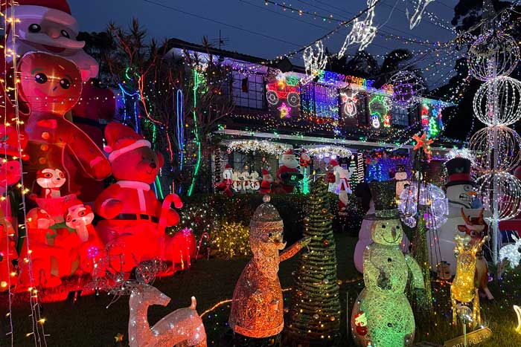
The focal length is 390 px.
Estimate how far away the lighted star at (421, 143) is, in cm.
467.8
